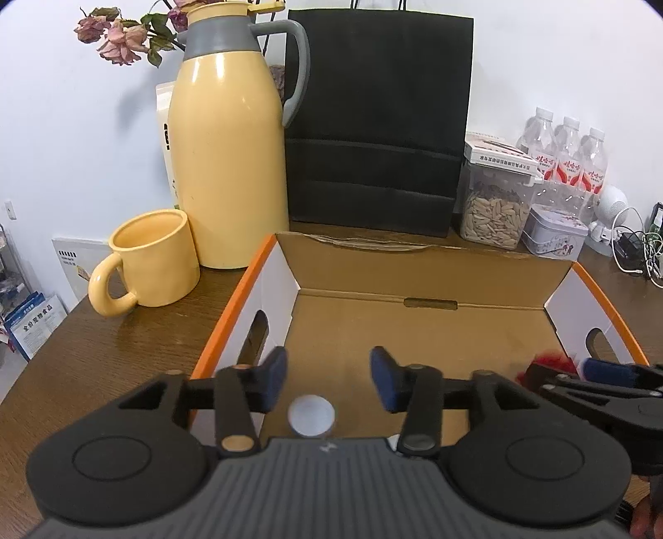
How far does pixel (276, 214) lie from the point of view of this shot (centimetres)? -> 36.4 centimetres
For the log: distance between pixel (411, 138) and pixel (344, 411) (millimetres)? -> 346 millimetres
